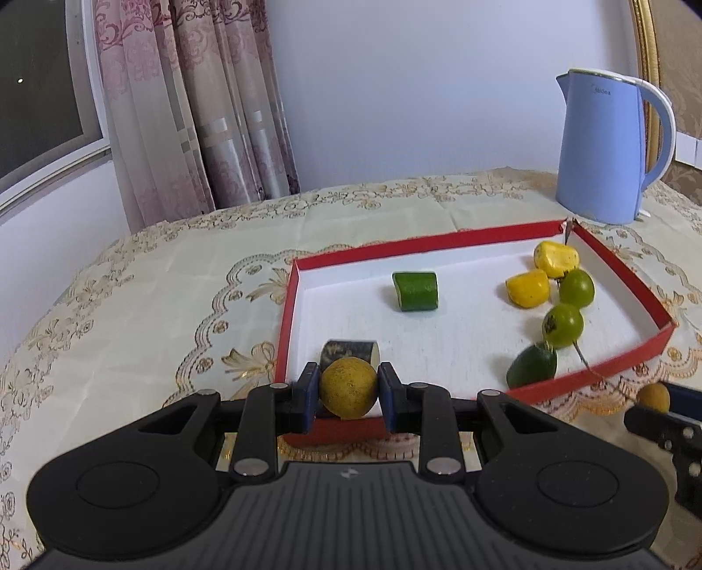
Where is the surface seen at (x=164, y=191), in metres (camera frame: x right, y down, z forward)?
(-0.486, -0.263, 0.740)

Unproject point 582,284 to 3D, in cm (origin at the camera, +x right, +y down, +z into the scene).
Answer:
(20.3, -0.6, 23.3)

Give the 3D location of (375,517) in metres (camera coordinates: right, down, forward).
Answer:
(0.005, 0.039, 0.047)

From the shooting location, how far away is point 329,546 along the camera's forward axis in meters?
0.040

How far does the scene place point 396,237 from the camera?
16.03 inches

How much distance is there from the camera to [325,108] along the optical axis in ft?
3.663

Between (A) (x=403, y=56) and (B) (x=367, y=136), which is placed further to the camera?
(B) (x=367, y=136)

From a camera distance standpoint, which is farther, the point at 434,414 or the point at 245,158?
the point at 245,158

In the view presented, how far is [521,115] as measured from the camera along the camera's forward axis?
943mm

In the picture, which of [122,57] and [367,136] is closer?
[122,57]

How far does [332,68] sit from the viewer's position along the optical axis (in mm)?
1014

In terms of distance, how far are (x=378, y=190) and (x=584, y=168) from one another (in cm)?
34.9

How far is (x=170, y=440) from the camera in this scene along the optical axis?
0.064 metres

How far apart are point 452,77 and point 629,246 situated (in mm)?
923

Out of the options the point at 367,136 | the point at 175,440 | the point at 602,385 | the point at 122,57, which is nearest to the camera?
the point at 175,440

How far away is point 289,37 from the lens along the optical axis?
96.2 cm

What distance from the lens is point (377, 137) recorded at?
1.134 metres

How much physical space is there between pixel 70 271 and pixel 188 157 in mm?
464

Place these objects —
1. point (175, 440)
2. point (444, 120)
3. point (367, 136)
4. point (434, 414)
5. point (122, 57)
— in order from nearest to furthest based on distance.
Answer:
point (175, 440), point (434, 414), point (122, 57), point (444, 120), point (367, 136)

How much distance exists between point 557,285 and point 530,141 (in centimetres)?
103.3

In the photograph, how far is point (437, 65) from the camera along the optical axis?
3.016ft

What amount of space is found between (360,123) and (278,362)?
1134mm

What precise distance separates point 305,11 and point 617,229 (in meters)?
1.226
